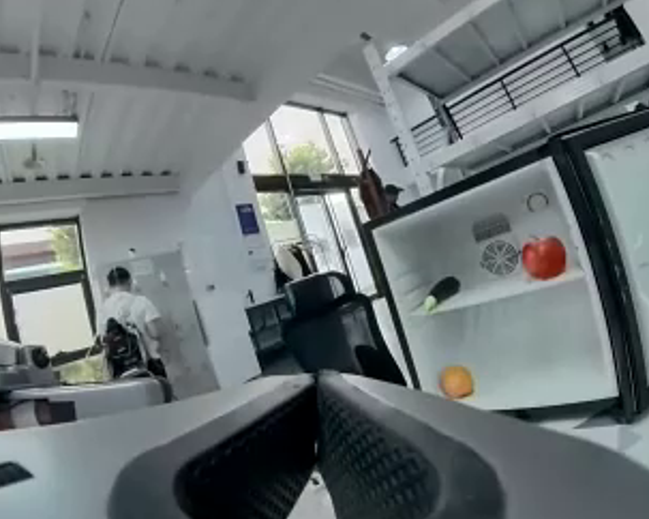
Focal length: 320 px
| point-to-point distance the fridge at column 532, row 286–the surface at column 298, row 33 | 7.7 ft |
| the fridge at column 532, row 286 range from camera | 1.7 ft |
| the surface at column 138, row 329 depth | 8.8 ft |
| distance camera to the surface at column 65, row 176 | 9.3 ft |
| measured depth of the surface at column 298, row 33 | 6.6 ft |
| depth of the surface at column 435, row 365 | 2.4 ft |
